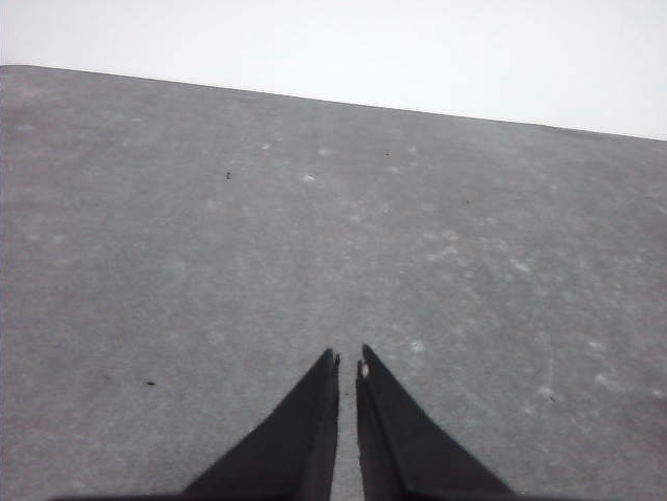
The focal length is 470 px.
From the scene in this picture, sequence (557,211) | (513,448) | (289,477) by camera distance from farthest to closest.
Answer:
(557,211), (513,448), (289,477)

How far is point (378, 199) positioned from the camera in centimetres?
46.1

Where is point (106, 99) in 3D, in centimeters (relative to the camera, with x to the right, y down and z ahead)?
(-27.8, -18.5, 59.4)

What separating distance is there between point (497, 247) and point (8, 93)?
575 mm

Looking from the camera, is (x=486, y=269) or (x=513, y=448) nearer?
(x=513, y=448)

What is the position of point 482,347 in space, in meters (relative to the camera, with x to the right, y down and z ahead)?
(0.095, 0.062, 0.303)

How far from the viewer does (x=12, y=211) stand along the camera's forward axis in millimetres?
364

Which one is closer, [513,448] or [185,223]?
[513,448]

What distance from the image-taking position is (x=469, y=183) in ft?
1.715

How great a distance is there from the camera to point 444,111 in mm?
734

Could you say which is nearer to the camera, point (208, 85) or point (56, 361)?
point (56, 361)

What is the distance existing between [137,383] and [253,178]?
25.6cm

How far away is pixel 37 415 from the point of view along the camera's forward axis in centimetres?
22.6

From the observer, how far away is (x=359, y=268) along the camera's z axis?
35.9 centimetres

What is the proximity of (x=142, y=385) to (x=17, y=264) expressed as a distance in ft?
0.456

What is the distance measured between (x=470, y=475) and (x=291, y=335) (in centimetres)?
22.3

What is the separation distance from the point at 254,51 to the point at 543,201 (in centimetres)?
43.8

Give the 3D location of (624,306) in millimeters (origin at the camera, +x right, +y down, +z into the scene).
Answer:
(223, 43, 361)

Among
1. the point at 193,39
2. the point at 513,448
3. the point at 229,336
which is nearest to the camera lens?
the point at 513,448

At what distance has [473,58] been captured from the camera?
691 mm

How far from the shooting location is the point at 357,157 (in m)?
0.543

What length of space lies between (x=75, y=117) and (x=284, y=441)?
555 mm

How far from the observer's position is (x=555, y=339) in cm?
31.9
